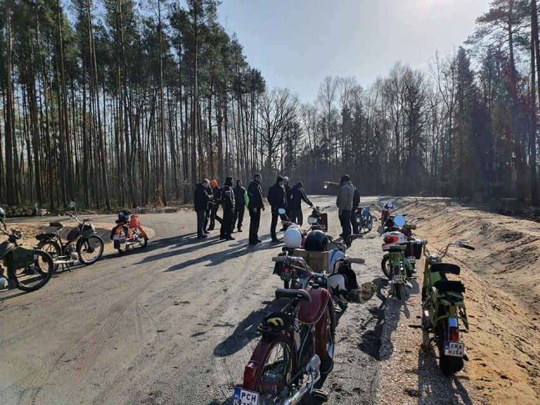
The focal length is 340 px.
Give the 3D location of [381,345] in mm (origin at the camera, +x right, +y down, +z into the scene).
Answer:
(1298, 1671, 3971)

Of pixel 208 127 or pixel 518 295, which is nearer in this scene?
pixel 518 295

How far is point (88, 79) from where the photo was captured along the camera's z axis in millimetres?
26094

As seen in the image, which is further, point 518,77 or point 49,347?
point 518,77

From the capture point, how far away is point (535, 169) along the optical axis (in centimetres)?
1983

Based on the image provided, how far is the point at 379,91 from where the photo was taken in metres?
51.7

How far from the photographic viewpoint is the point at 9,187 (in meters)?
20.1

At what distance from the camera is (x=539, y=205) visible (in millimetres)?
18844

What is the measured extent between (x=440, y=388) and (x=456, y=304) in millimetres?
778

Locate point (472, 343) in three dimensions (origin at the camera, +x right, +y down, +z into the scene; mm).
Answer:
(2431, 1697, 4086)

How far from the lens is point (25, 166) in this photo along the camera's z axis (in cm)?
3975

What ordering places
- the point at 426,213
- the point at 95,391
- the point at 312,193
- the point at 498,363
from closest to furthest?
the point at 95,391 → the point at 498,363 → the point at 426,213 → the point at 312,193

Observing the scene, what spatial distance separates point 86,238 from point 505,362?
27.7 ft

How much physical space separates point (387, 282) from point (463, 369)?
3.01 meters

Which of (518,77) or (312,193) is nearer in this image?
(518,77)

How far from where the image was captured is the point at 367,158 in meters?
53.8

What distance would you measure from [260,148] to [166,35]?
85.5 feet

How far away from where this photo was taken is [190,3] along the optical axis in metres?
22.5

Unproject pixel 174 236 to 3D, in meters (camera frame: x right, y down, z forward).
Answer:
(-3.36, 1.18, 11.98)

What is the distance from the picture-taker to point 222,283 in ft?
21.0

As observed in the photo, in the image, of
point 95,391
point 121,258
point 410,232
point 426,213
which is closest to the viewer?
point 95,391

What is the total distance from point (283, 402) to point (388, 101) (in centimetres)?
5329

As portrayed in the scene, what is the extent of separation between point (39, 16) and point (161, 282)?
22.1 m
